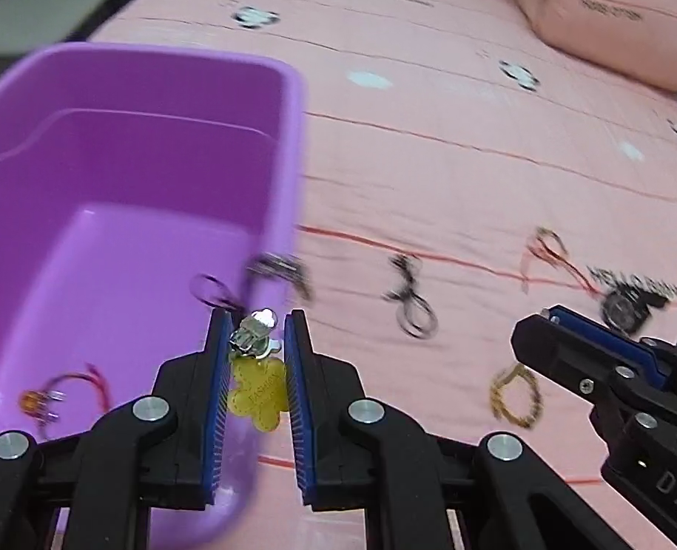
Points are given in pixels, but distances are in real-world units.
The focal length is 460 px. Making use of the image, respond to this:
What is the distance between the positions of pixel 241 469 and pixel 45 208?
0.346 m

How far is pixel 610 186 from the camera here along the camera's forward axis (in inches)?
26.67

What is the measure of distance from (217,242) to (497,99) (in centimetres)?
61.7

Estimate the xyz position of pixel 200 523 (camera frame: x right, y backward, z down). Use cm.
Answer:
(-4.3, -13.6, 8.9)

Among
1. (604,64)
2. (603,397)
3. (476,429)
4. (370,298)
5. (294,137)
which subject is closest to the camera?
(603,397)

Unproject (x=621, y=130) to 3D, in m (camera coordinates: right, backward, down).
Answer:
(0.655, -0.841, -0.288)

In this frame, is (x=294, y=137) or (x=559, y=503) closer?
(x=559, y=503)

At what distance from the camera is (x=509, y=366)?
0.423m

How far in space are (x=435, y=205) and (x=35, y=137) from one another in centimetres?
45.1

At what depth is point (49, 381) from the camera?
0.315m

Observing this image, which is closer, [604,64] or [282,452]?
[282,452]

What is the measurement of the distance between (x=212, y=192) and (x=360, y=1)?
0.836m

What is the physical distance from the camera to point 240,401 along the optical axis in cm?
11.3

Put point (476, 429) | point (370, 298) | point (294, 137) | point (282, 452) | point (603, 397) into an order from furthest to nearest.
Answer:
point (370, 298) > point (476, 429) > point (282, 452) > point (294, 137) > point (603, 397)

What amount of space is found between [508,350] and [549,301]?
10.0cm

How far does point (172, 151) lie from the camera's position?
15.66 inches

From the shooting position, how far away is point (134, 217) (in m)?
0.441

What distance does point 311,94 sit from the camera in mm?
658

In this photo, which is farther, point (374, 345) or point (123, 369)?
point (374, 345)

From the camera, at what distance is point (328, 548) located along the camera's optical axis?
0.293 metres

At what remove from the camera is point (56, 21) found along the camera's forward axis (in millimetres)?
768

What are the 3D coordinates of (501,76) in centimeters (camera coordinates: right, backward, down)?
(35.9, -85.0, -39.9)

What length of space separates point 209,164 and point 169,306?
0.139 m
